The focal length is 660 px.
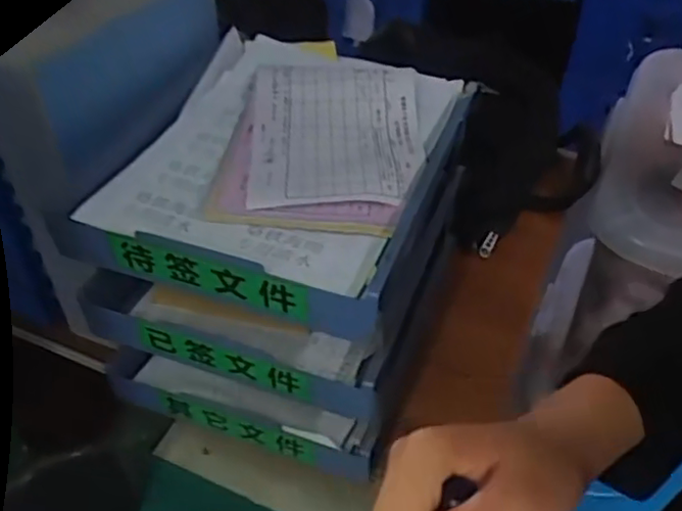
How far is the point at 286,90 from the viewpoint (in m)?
0.60

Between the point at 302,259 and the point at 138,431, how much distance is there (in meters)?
0.29

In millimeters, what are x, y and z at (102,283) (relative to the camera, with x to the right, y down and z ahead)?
(-211, 25, 581)

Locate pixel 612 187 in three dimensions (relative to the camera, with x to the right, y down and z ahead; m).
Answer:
(0.340, -0.085, 0.824)

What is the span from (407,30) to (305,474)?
744 millimetres

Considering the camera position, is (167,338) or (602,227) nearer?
(167,338)

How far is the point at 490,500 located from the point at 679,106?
0.73 meters

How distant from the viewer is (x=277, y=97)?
59.7 centimetres

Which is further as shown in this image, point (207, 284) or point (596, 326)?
point (596, 326)

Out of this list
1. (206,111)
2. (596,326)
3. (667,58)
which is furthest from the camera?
(667,58)

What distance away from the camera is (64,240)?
498 millimetres

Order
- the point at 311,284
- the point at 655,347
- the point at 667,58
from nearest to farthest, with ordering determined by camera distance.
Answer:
1. the point at 655,347
2. the point at 311,284
3. the point at 667,58

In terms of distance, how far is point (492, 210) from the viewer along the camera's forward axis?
2.672ft

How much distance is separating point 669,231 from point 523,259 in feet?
0.55

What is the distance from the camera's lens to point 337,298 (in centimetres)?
42.8

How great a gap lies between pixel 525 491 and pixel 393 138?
1.236 feet

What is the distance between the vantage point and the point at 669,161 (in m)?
0.91

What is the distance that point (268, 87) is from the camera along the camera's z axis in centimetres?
60.7

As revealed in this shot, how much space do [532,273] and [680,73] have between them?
499mm

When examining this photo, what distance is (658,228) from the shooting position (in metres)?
0.76

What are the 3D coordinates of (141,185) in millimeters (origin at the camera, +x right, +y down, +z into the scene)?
(-157, -55, 518)

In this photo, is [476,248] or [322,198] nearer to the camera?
[322,198]

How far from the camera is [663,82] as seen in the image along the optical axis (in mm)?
1025
